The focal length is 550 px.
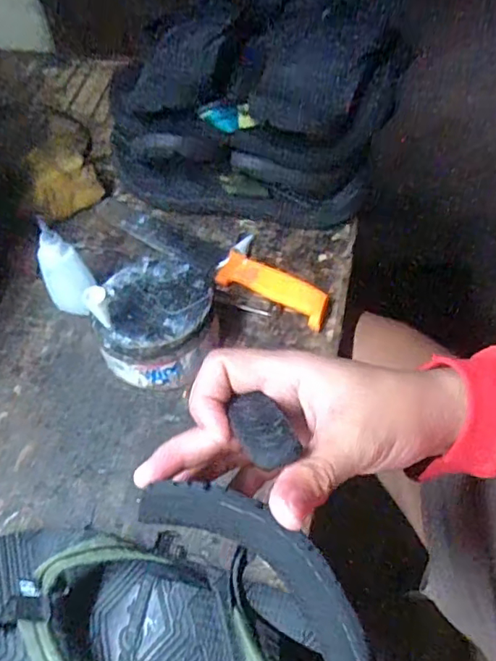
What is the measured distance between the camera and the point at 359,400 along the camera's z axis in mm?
257

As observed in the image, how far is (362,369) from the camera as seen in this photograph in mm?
272

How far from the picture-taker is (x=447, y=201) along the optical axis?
0.543 m

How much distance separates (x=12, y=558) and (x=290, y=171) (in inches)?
16.05

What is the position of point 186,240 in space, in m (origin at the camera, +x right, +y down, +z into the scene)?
(-0.061, -0.082, 0.591)

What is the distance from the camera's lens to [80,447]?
0.452 meters

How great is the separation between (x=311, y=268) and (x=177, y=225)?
15.2cm

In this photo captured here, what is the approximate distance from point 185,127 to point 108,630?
1.401ft

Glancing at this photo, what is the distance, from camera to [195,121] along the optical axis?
21.19 inches

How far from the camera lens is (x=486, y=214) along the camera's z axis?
53.4 cm

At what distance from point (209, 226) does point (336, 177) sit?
137 mm

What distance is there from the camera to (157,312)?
1.500 ft

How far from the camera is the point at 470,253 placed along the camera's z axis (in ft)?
1.846

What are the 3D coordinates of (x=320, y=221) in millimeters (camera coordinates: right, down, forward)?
(74, -99, 581)

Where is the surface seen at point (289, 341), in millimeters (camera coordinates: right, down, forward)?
(38, 17, 505)

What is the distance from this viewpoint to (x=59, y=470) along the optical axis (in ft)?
1.445
